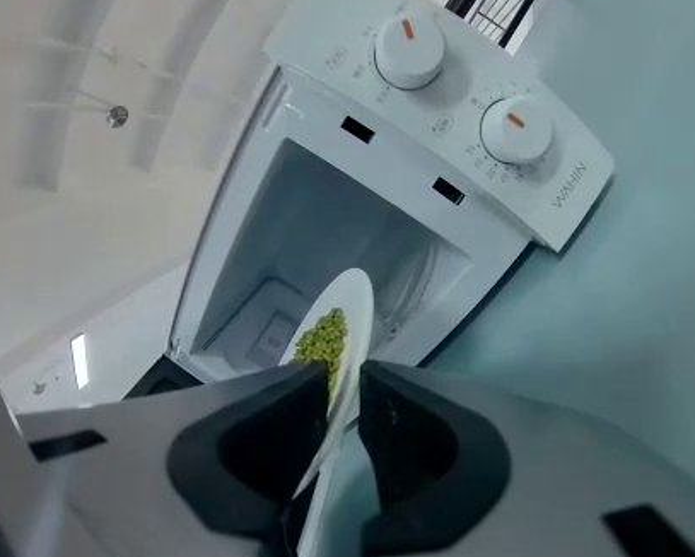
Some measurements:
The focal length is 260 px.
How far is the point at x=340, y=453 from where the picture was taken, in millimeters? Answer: 322mm
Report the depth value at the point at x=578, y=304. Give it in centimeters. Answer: 14.1cm
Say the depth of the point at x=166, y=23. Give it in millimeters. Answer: 1562mm
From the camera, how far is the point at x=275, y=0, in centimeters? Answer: 243.8cm
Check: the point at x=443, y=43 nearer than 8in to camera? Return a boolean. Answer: true
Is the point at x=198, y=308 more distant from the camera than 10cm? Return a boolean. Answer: true
